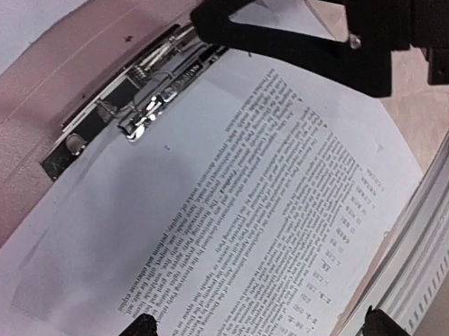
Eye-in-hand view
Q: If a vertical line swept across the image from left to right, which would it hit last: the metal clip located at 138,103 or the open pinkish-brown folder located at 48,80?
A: The metal clip.
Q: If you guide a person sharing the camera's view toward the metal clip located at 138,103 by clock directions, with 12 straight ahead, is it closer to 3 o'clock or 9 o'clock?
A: 9 o'clock.
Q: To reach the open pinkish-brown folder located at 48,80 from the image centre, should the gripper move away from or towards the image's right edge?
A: Away from.
